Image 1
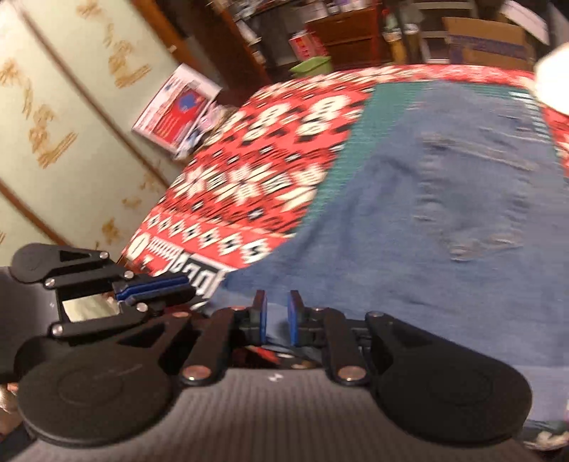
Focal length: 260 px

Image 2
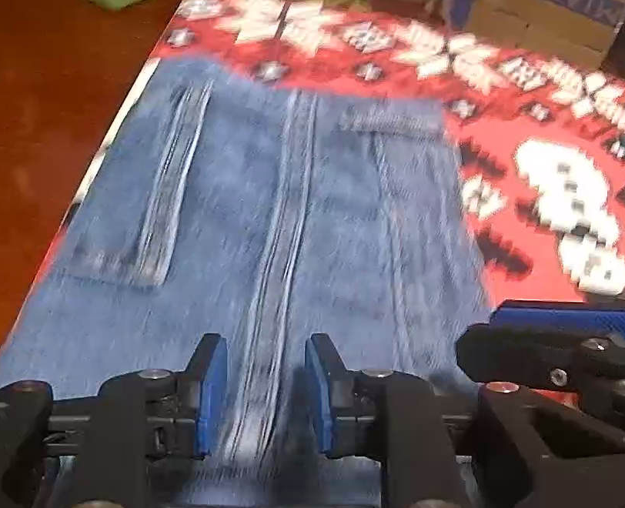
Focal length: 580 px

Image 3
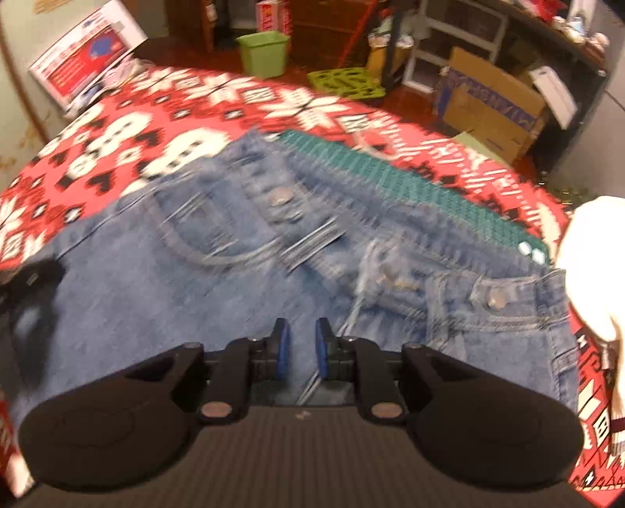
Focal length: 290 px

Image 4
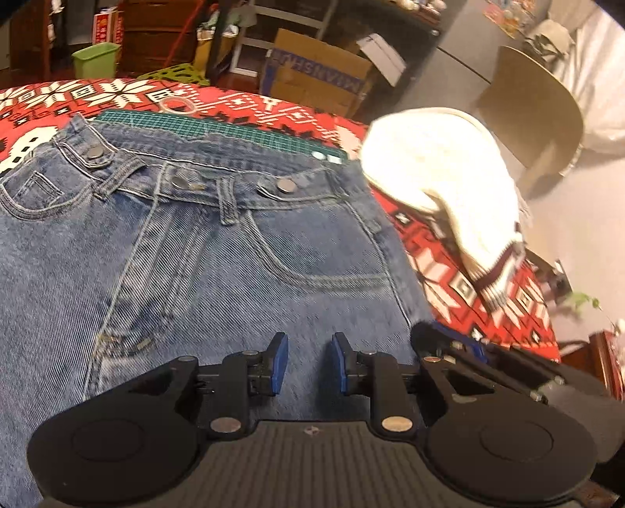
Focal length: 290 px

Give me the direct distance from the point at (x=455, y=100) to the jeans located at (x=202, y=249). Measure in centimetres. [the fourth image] They're about 149.2 centimeters apart.
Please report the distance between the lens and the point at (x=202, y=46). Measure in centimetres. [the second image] I'd estimate 36.4 centimeters.
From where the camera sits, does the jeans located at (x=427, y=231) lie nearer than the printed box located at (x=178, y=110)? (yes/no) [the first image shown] Yes
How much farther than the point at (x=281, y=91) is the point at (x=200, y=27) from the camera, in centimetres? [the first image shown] Estimated 146.3 centimeters.
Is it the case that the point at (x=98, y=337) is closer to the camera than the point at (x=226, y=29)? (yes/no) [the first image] Yes
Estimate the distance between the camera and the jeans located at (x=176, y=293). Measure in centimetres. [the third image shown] That's 17.6 centimeters.
